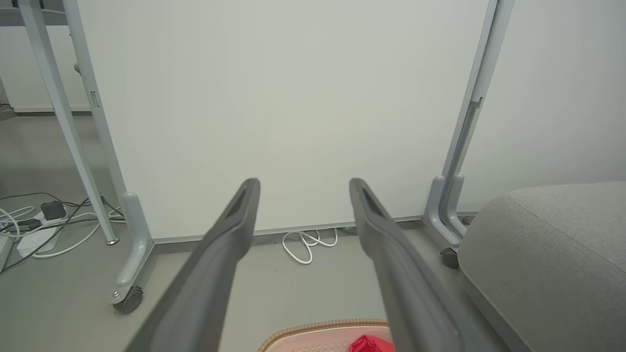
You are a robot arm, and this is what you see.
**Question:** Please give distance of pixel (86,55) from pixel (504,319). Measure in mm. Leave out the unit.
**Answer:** 1065

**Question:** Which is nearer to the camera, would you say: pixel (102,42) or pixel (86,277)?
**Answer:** pixel (102,42)

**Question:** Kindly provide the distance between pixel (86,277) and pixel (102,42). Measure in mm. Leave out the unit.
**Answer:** 663

